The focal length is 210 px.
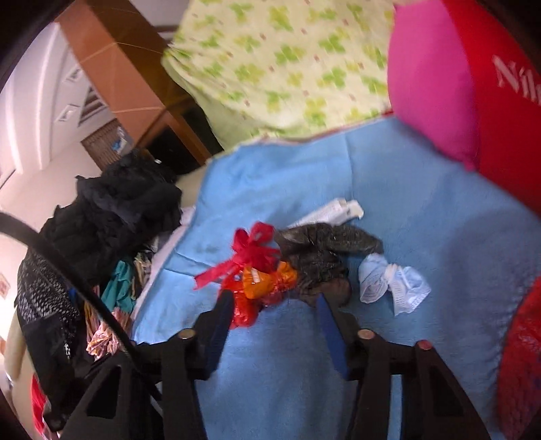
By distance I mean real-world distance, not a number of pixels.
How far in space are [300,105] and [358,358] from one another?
2.693 feet

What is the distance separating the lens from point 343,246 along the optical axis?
0.681ft

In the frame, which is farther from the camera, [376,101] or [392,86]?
[376,101]

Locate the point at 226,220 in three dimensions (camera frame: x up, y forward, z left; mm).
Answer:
(44, 508, 119)

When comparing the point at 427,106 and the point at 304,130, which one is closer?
the point at 427,106

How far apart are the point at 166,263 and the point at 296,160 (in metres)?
0.47

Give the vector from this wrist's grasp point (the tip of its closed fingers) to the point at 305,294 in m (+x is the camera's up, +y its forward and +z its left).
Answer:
(-0.016, 0.060, -0.029)

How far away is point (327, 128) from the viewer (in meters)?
0.63

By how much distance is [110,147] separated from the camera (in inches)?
118.61

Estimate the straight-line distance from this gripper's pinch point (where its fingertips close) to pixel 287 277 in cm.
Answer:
11.6

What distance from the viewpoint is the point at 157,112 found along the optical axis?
0.79 metres

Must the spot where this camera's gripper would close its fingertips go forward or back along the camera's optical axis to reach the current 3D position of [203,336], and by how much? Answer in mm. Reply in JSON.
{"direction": "back", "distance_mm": 52}

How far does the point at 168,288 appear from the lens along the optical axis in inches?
17.31

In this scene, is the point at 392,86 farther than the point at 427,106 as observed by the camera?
Yes

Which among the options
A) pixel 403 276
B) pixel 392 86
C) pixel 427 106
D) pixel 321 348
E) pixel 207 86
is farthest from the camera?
pixel 207 86

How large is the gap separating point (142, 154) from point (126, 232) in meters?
0.62

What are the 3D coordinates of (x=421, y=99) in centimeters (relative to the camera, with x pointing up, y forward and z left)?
(24.8, 23.5, -26.3)

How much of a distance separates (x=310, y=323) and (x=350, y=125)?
0.63m

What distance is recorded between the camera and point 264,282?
0.786 feet

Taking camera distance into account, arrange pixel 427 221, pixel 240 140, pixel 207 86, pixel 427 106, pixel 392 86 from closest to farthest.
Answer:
pixel 427 221 → pixel 427 106 → pixel 392 86 → pixel 207 86 → pixel 240 140

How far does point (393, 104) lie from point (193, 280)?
633mm

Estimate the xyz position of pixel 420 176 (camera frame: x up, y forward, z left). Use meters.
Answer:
(0.098, 0.256, -0.230)

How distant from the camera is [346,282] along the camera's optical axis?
0.615 feet

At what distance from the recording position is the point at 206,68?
2.366ft

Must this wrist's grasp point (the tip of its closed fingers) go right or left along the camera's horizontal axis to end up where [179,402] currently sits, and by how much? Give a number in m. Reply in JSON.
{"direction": "left", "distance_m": 0.029}

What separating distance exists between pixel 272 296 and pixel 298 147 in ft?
1.73

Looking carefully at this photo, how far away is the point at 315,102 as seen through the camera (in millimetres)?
643
